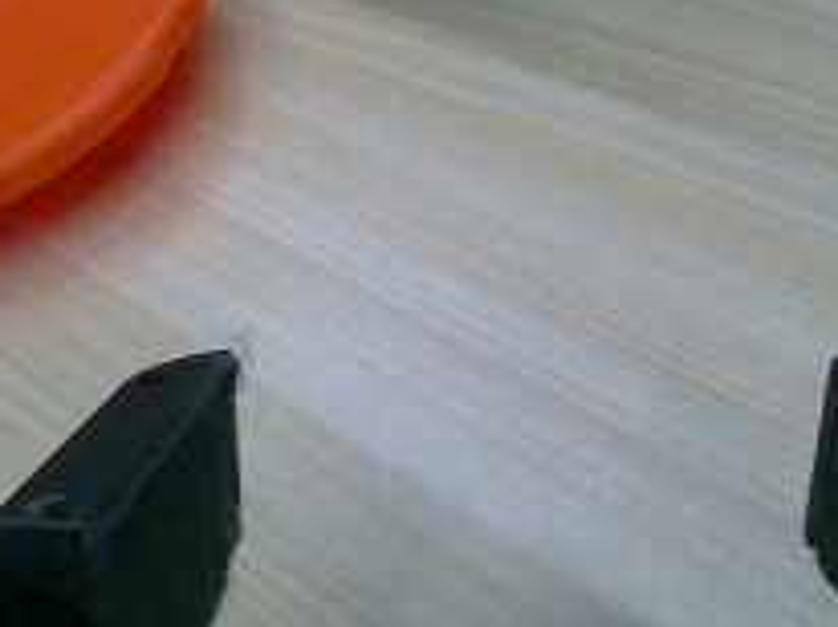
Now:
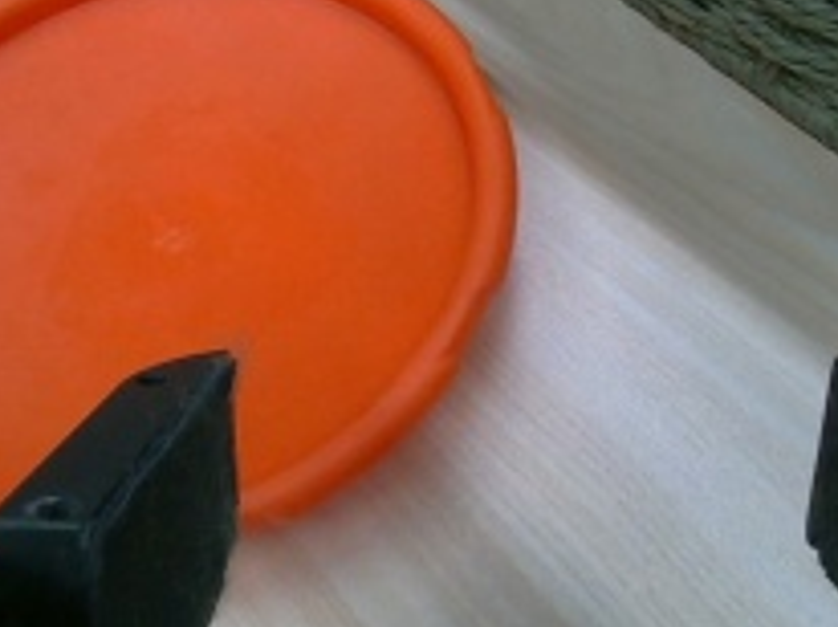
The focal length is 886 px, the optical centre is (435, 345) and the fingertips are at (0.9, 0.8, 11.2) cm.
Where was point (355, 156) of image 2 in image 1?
out of view
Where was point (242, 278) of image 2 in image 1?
out of view
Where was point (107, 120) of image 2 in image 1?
out of view
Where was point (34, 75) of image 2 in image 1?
out of view
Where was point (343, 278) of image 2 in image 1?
[78, 65]
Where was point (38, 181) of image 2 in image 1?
out of view
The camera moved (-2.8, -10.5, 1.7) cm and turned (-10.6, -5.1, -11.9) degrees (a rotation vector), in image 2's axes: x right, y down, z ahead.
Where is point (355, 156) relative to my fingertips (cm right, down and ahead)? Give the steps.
Match in image 1: out of view, so can't triangulate
Depth by eye ≈ 19.2 cm
Right of the camera = (x - centre x) · depth / focal length = (355 - 435) · 19.2 / 886 = -1.7 cm
Down from the camera = (y - centre y) · depth / focal length = (156 - 345) · 19.2 / 886 = -4.1 cm
Offset = (right, down, depth) - fingertips = (-1.7, -4.1, 19.2) - (0.9, 0.8, 11.2) = (-2.6, -4.9, 8.0) cm
Between the fingers? no
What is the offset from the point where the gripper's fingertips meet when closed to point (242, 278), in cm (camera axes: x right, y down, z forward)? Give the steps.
Match in image 1: out of view, so can't triangulate
Depth by eye ≈ 18.8 cm
Right of the camera = (x - centre x) · depth / focal length = (242 - 435) · 18.8 / 886 = -4.1 cm
Down from the camera = (y - centre y) · depth / focal length = (278 - 345) · 18.8 / 886 = -1.4 cm
Offset = (right, down, depth) - fingertips = (-4.1, -1.4, 18.8) - (0.9, 0.8, 11.2) = (-5.0, -2.2, 7.6) cm
Between the fingers? no
